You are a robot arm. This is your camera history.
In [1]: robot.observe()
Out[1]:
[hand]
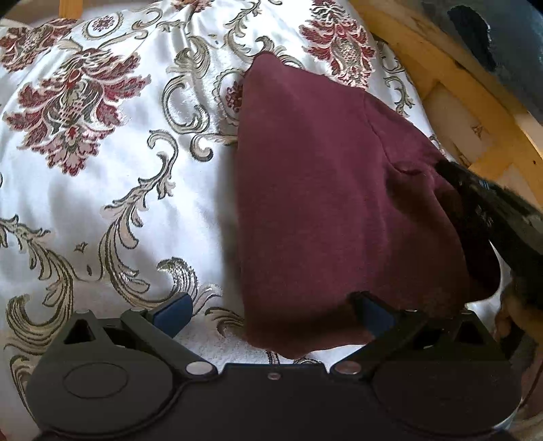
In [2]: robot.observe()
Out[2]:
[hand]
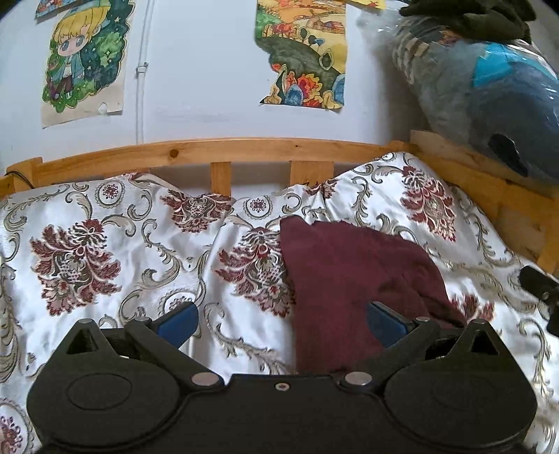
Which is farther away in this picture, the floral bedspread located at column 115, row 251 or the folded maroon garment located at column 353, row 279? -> the floral bedspread
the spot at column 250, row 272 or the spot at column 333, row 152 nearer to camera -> the spot at column 250, row 272
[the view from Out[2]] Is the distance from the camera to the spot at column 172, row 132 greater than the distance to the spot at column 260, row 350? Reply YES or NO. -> YES
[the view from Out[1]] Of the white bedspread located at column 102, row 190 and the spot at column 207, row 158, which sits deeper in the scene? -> the spot at column 207, row 158
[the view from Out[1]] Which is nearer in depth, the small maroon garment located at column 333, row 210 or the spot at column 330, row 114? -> the small maroon garment located at column 333, row 210
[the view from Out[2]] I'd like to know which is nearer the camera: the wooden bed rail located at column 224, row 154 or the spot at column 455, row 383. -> the spot at column 455, row 383
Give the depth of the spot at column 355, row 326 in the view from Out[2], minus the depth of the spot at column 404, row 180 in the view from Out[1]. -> 0.078m
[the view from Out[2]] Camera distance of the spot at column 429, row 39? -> roughly 0.403m
